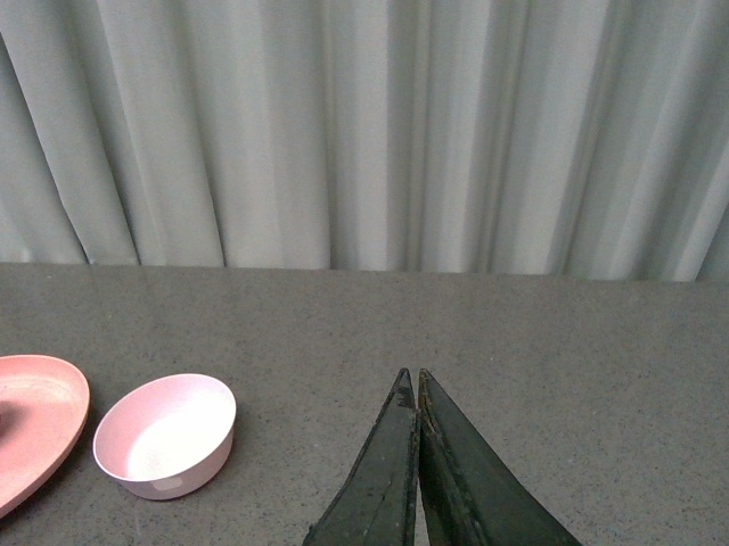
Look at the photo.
### Give the depth of the spot at 213,233 relative to the camera. Give it in inches.
Roughly 28.2 in.

### Give the depth of the spot at 540,90 relative to the camera. Give it in inches.
Roughly 24.0 in.

### Give the depth of the spot at 145,242 relative to the camera. Give it in inches.
Roughly 29.0 in.

### Give the depth of the spot at 91,98 relative to the camera. Give it in inches.
Roughly 24.7 in.

### Give the depth of the spot at 654,221 relative to the camera. Give it in inches.
Roughly 27.1 in.

### Give the depth of the spot at 598,431 relative to the camera. Give it in inches.
Roughly 17.6 in.

### Is it more than 10 in from the camera to the spot at 640,36? (Y/N)
Y.

